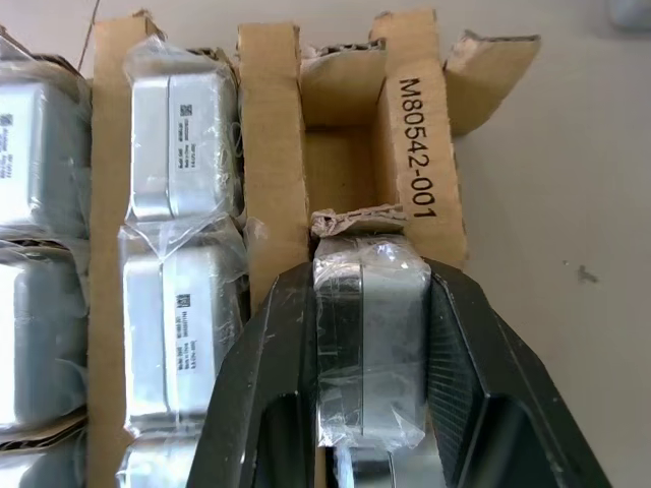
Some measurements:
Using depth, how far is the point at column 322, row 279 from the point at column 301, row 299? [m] 0.006 metres.
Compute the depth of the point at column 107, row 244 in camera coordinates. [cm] 10.2 centimetres.
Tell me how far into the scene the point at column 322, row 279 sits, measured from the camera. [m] 0.078 metres.
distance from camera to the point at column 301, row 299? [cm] 7.7 centimetres.
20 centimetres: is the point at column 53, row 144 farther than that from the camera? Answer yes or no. No.
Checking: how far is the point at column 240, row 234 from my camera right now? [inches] 3.9 inches.
